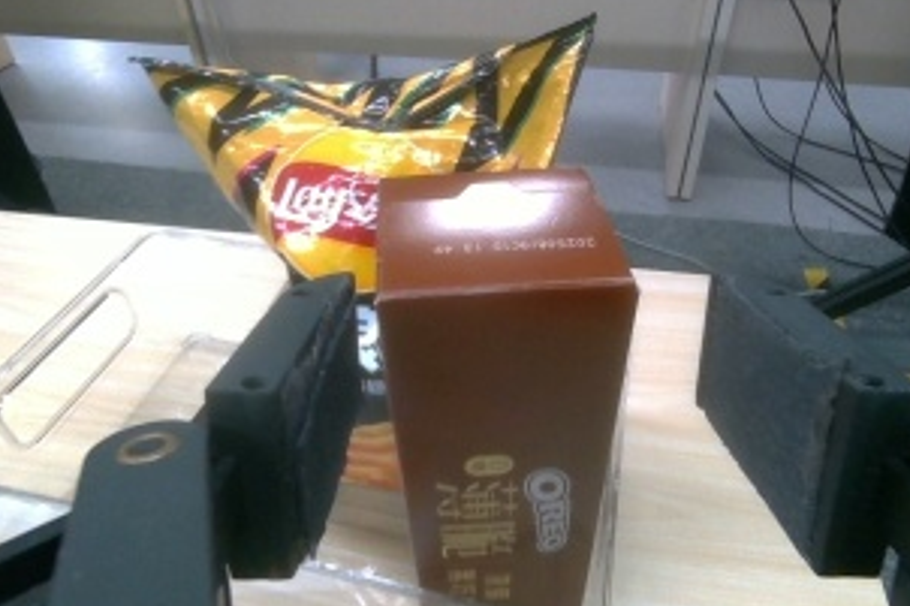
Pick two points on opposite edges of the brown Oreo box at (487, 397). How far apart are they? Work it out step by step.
True span ≈ 5.2 cm
Edge pixels: (390, 397), (619, 397)
Span in pixels = 619 - 390 = 229 px
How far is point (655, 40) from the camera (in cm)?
142.2
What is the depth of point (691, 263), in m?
1.466
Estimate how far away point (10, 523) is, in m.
0.250
